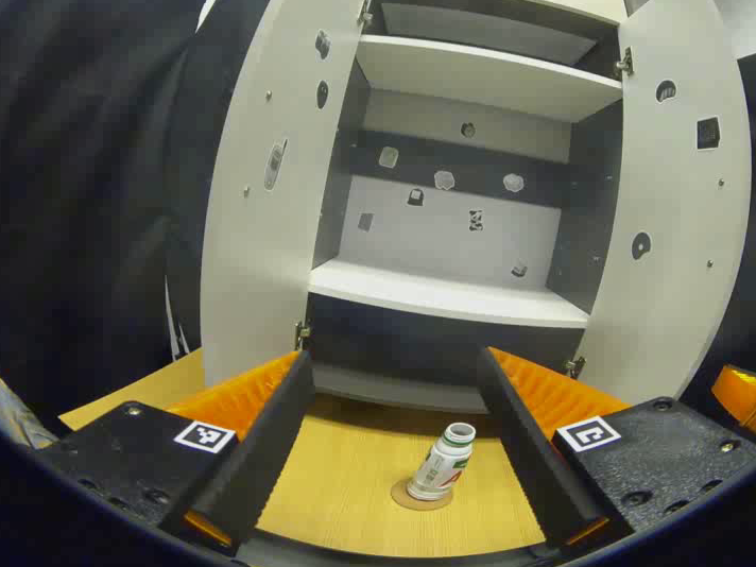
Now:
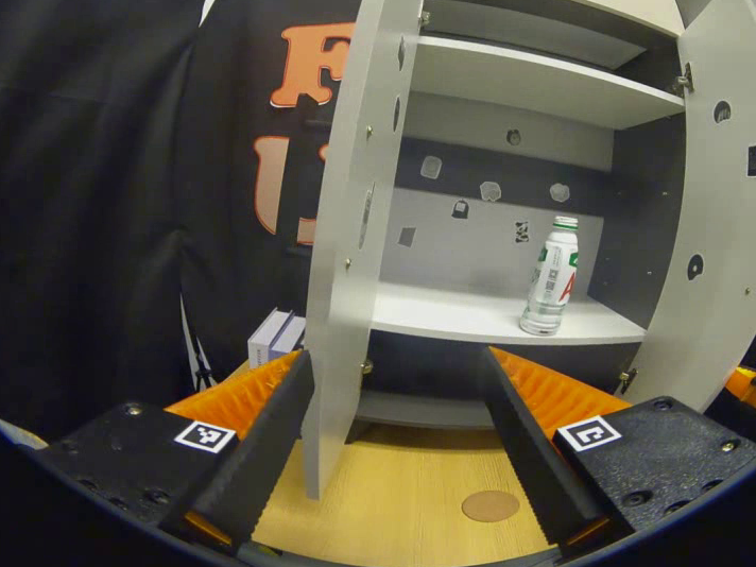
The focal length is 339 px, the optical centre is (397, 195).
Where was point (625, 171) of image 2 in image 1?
[580, 162]
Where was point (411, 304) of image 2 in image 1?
[354, 276]
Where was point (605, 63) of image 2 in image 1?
[558, 57]
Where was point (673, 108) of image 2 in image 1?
[614, 93]
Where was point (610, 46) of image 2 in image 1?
[560, 40]
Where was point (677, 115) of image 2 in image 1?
[620, 99]
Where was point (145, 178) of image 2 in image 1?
[139, 167]
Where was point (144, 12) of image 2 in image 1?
[145, 18]
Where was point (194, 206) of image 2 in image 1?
[182, 195]
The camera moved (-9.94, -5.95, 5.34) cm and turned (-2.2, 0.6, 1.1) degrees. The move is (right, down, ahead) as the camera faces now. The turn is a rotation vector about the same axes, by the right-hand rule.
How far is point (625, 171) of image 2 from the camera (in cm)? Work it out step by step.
Match in image 1: (580, 162)
Lens distortion: too large to triangulate
Depth: about 61.0 cm
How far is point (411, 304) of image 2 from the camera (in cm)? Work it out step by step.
Match in image 1: (354, 276)
Lens distortion: too large to triangulate
Depth: about 52.2 cm
